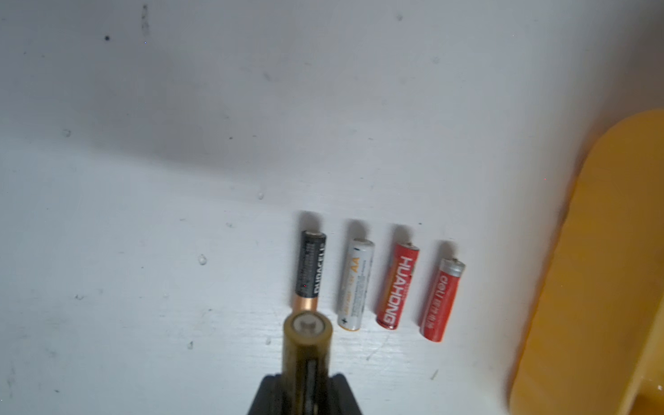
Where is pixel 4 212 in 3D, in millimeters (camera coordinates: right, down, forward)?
(-152, 2, 126)

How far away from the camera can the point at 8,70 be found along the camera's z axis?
11.8 centimetres

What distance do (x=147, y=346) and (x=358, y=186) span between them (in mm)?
142

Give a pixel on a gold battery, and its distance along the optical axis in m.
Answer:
[307, 357], 0.077 m

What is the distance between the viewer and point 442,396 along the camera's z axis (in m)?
0.21

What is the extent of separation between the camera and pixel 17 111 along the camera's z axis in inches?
4.79

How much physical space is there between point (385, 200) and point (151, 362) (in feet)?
0.51

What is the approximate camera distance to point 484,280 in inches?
7.90

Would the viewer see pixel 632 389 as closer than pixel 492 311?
Yes

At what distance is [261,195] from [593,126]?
0.20 m

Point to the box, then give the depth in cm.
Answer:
(624,278), 16.9 cm

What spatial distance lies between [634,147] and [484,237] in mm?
85

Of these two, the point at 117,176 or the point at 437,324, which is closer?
the point at 117,176

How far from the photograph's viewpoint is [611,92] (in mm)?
198

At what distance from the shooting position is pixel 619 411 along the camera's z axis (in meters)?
0.16

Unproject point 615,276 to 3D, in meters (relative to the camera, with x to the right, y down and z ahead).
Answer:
(0.149, 0.035, 0.173)

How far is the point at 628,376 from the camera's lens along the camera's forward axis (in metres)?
0.16

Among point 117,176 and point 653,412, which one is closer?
point 117,176

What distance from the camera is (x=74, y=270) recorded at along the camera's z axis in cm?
13.8
